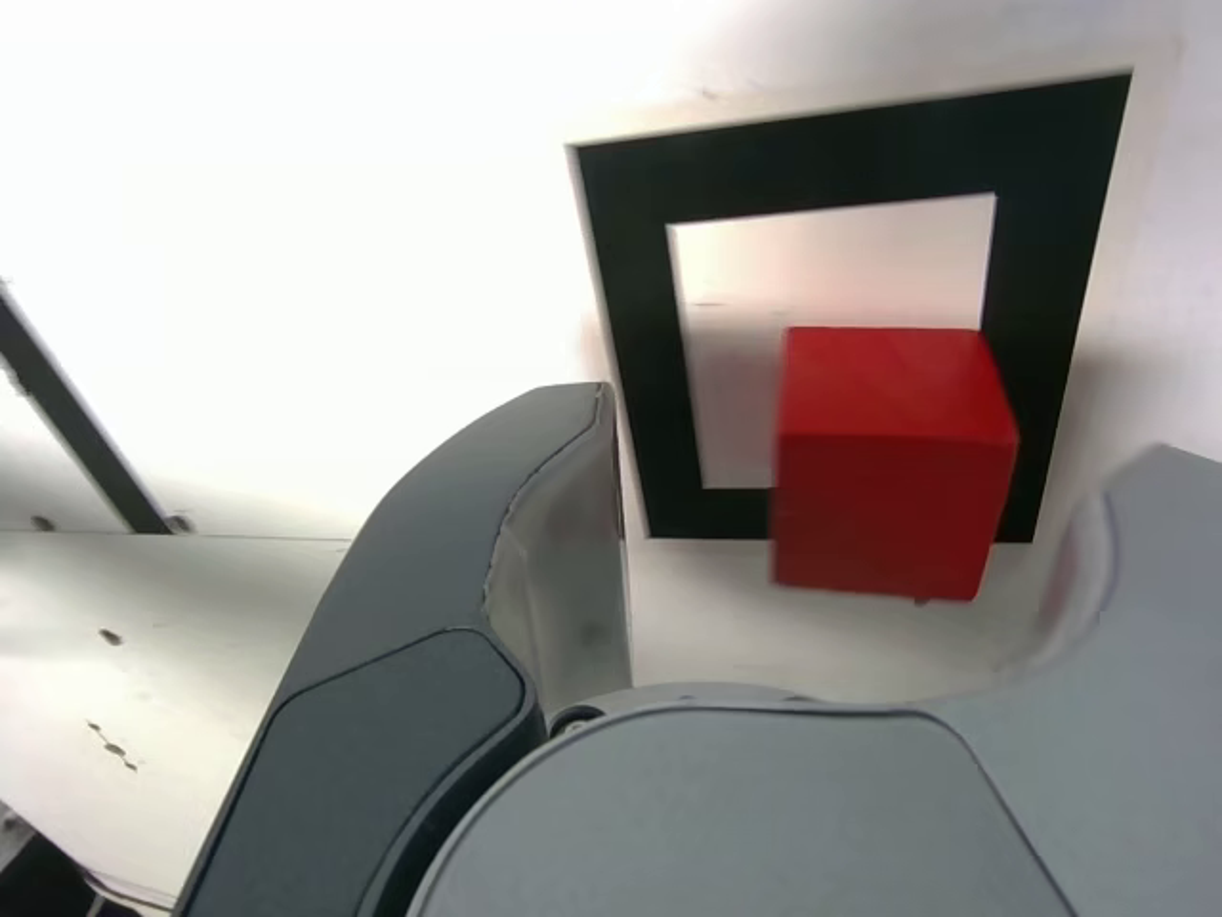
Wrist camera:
i need the depth for the red cube -> 5.2 inches
What gripper opening do I need for the red cube? -> 1.6 inches
